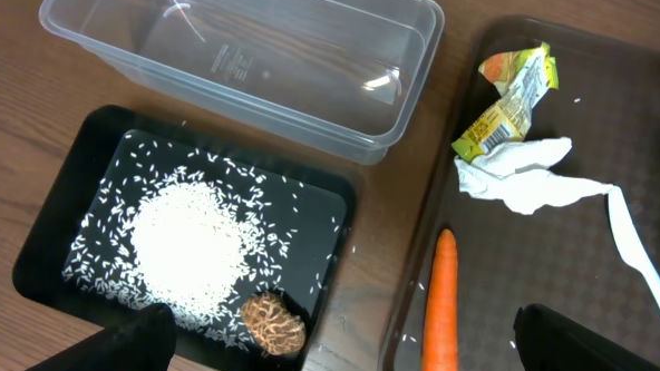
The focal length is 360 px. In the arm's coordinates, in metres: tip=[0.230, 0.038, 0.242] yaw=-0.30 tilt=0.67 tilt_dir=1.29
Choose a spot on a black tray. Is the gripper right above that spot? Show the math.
Black tray: pixel (35, 240)
Going straight down, the gripper lands at: (350, 287)
Offset right in the picture ≈ -0.290 m
Offset up in the picture ≈ 0.039 m
Picture right, in the arm's axes = (cos(yaw), sin(yaw)) = (cos(-0.30), sin(-0.30)) = (0.955, -0.296)
Picture up, in the arm's axes = (-sin(yaw), cos(yaw)) = (0.296, 0.955)
Move = offset right × picture right + offset up × picture up = -0.290 × (0.955, -0.296) + 0.039 × (0.296, 0.955) = (-0.265, 0.123) m
Target = tip + move = (0.230, 0.038) + (-0.265, 0.123) = (-0.035, 0.161) m
Distance to move = √((-0.265)² + 0.123²) = 0.292 m
Lined up (within 0.02 m)? 0.292 ≥ 0.02, so no
